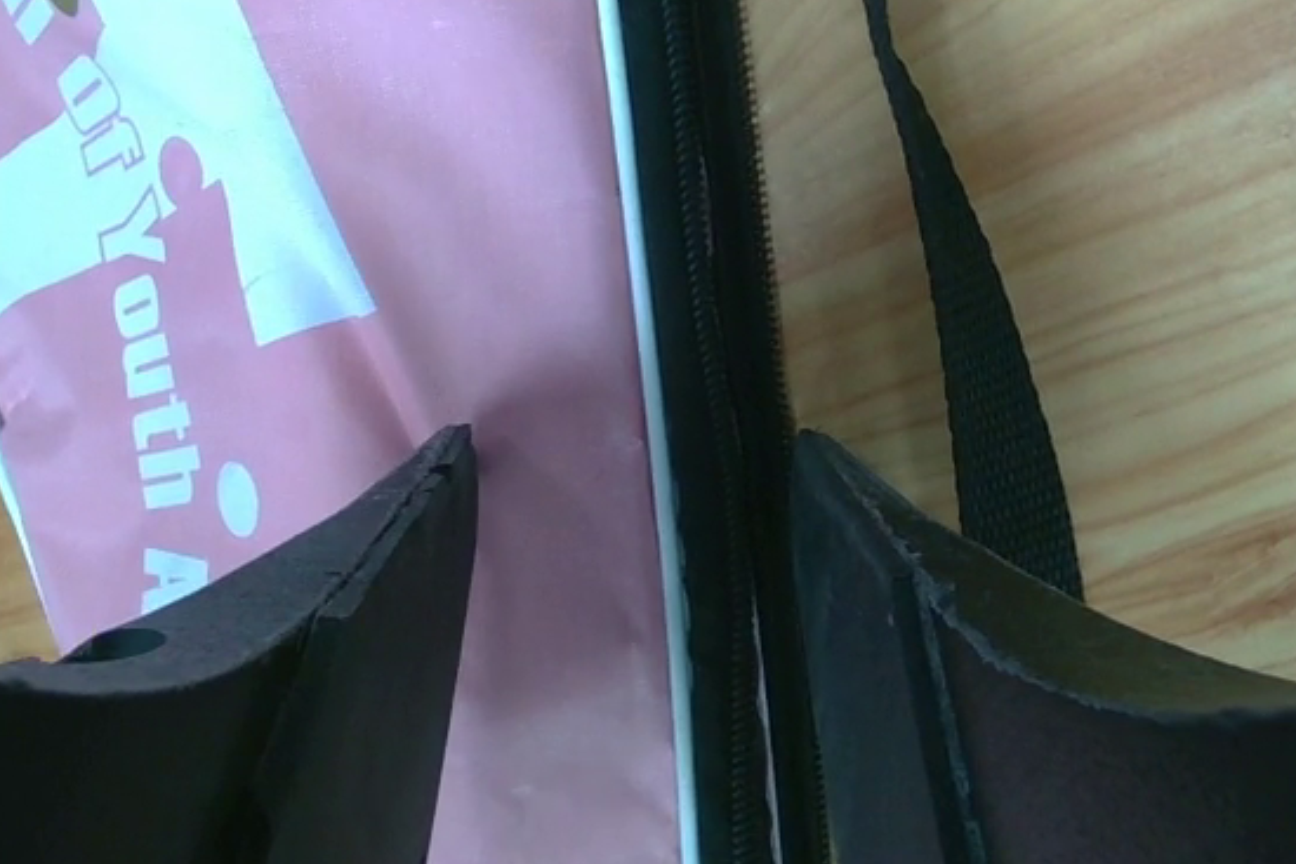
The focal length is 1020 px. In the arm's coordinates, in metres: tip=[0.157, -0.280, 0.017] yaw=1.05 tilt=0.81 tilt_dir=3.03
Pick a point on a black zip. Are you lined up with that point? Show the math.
Black zip: pixel (708, 246)
Where the gripper would land if lowered straight down: (654, 440)
Gap right in the picture ≈ 0.007 m
Gap up in the picture ≈ 0.030 m
Picture right, in the arm's axes = (cos(yaw), sin(yaw)) = (cos(1.05), sin(1.05)) = (0.498, 0.867)
Picture up, in the arm's axes = (-sin(yaw), cos(yaw)) = (-0.867, 0.498)
Move = gap right · picture right + gap up · picture up = 0.007 · (0.498, 0.867) + 0.030 · (-0.867, 0.498) = (-0.023, 0.021) m
Goal = tip + move = (0.157, -0.280) + (-0.023, 0.021) = (0.134, -0.259) m
Length of the move = √((-0.023)² + 0.021²) = 0.031 m
Lined up (within 0.02 m)? 0.031 ≥ 0.02, so no
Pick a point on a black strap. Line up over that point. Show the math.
Black strap: pixel (1000, 439)
Where the gripper would land if lowered straight down: (654, 440)
Gap right in the picture ≈ 0.050 m
Gap up in the picture ≈ 0.006 m
Picture right, in the arm's axes = (cos(yaw), sin(yaw)) = (cos(1.05), sin(1.05)) = (0.498, 0.867)
Picture up, in the arm's axes = (-sin(yaw), cos(yaw)) = (-0.867, 0.498)
Move = gap right · picture right + gap up · picture up = 0.050 · (0.498, 0.867) + 0.006 · (-0.867, 0.498) = (0.020, 0.046) m
Goal = tip + move = (0.157, -0.280) + (0.020, 0.046) = (0.177, -0.234) m
Length of the move = √(0.020² + 0.046²) = 0.050 m
Lined up already (within 0.02 m)? 0.050 ≥ 0.02, so no
